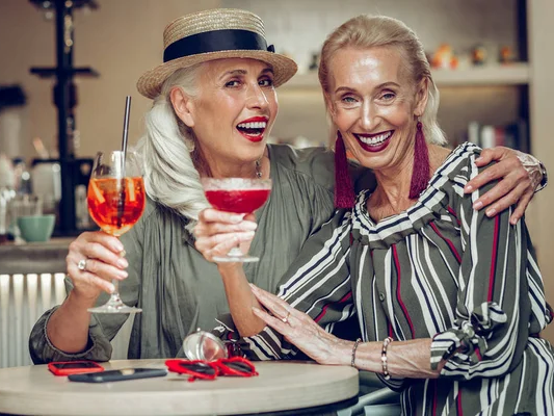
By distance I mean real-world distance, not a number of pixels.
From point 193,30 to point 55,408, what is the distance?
126cm

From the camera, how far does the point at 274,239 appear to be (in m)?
2.59

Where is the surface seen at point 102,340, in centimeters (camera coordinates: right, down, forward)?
(-42, 32, 217)

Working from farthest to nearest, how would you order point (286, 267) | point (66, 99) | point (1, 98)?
point (1, 98) → point (66, 99) → point (286, 267)

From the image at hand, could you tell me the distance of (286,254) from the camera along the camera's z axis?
8.45ft

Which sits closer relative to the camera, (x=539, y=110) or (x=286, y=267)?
(x=286, y=267)

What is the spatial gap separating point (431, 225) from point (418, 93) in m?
0.36

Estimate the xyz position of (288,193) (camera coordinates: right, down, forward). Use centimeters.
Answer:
(3, -4, 267)

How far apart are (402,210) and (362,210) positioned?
156mm

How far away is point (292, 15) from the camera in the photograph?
6.04m

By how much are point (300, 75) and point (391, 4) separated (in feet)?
2.78

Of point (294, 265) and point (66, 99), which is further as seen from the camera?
point (66, 99)

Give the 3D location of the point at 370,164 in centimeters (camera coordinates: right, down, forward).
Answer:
(23, -11, 224)

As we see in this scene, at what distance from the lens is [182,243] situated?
2.55m

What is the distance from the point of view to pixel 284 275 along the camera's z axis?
2.43 m

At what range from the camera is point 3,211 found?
3665 mm

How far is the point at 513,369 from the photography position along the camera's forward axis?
2.06m

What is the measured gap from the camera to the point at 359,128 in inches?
87.6

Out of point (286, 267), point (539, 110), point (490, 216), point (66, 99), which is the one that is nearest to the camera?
point (490, 216)

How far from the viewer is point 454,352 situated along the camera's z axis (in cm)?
195

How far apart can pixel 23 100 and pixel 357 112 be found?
16.8 ft

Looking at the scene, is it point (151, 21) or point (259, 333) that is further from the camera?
point (151, 21)

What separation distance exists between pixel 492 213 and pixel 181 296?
0.93m
